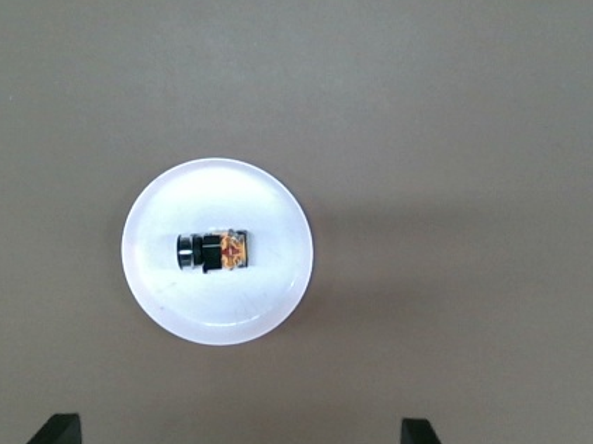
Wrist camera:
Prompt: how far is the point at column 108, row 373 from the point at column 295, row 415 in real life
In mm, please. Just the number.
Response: 201

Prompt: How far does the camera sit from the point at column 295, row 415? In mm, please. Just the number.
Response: 567

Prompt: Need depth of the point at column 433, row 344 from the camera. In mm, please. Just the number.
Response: 557

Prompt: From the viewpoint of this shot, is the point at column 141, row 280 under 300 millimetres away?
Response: nope

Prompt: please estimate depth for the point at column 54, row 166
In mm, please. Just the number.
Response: 524

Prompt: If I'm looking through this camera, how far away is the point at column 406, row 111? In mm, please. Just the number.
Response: 521

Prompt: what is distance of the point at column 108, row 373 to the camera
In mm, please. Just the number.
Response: 558

